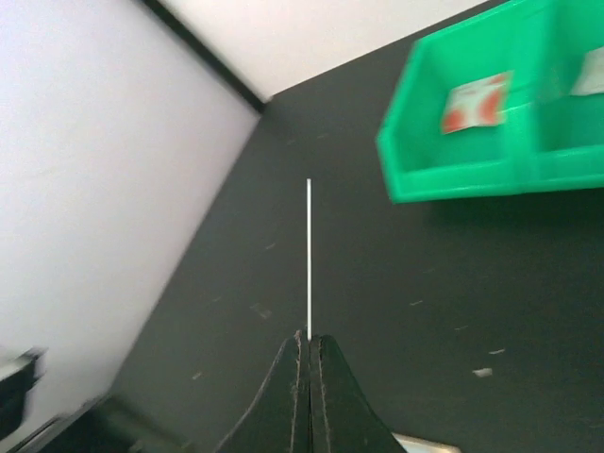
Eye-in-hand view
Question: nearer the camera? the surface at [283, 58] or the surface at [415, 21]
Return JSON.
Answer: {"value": "surface at [415, 21]"}

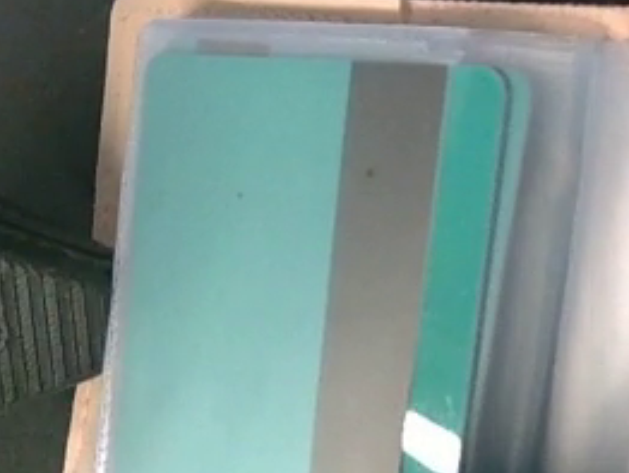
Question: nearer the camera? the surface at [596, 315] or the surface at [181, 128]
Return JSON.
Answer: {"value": "surface at [596, 315]"}

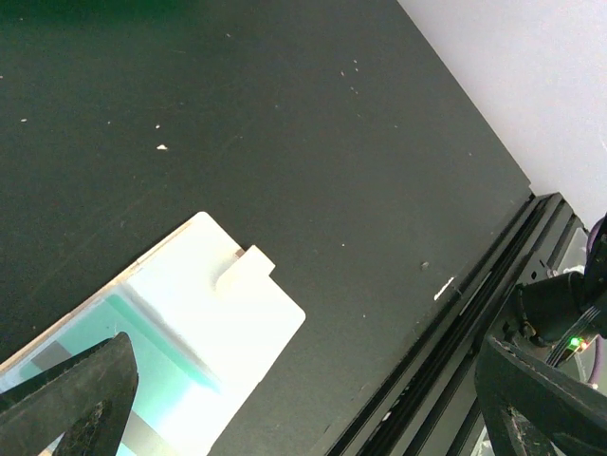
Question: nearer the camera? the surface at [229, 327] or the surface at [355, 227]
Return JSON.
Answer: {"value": "surface at [229, 327]"}

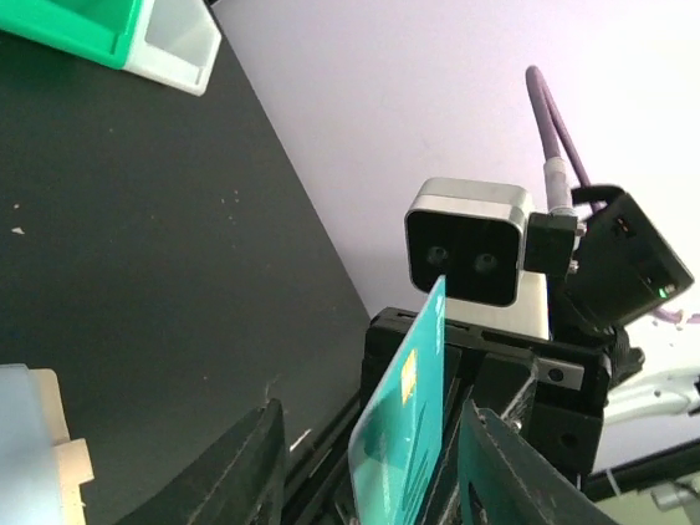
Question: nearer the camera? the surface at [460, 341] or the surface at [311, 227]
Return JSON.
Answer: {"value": "surface at [460, 341]"}

